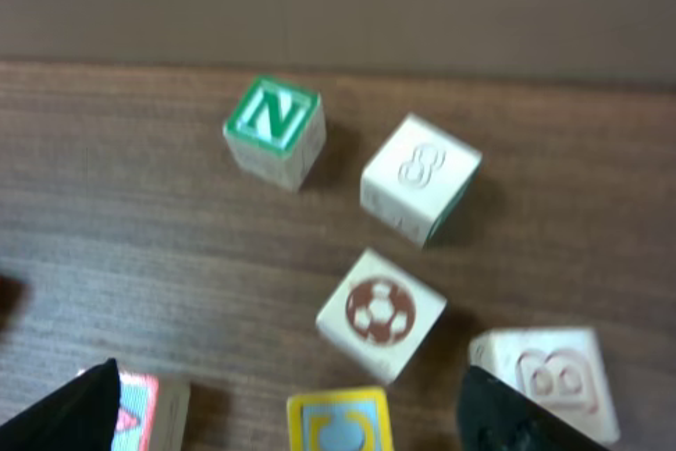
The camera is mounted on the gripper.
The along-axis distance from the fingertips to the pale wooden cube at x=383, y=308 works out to 1.8 inches.
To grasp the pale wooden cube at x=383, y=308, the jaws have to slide right.
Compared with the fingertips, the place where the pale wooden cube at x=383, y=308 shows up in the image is higher.
